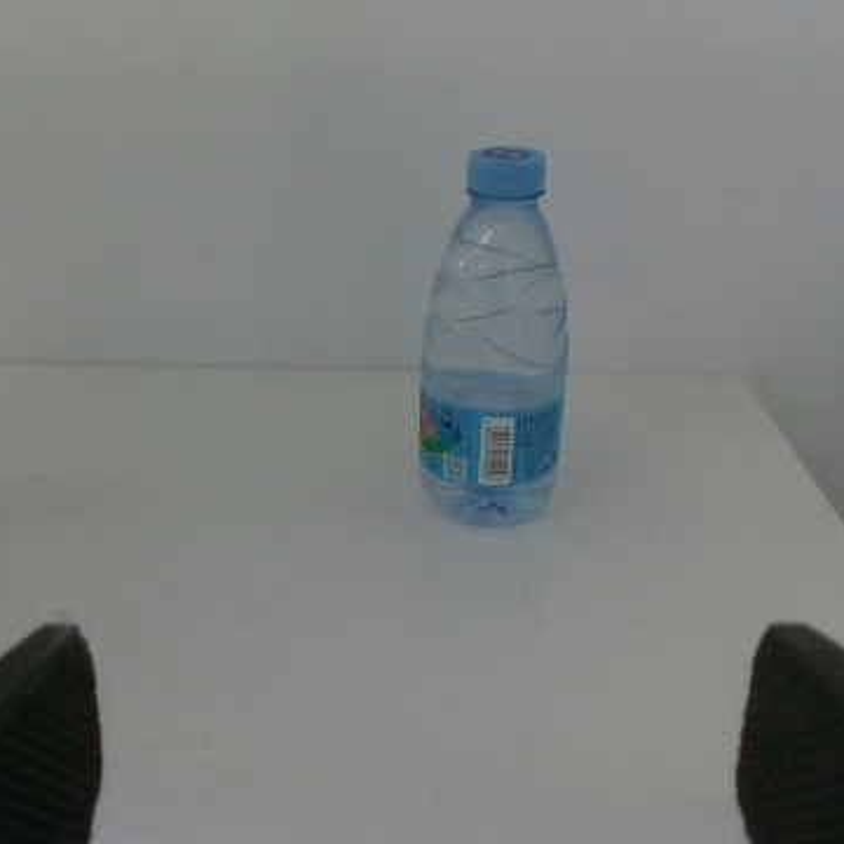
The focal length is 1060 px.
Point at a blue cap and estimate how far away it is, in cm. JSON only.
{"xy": [509, 167], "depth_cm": 42.3}
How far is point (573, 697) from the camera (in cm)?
38.2
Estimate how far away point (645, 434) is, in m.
0.58
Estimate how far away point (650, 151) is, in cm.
57.9
